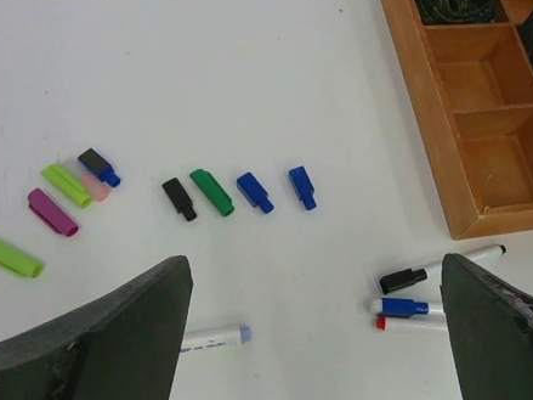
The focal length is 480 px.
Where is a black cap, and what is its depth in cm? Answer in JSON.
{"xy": [183, 204], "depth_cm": 34.3}
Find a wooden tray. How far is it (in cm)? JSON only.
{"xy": [521, 162], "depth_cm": 40.4}
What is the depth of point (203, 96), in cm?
39.4
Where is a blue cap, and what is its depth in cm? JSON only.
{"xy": [250, 187], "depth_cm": 35.5}
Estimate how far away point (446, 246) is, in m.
0.368
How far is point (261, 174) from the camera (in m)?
0.372
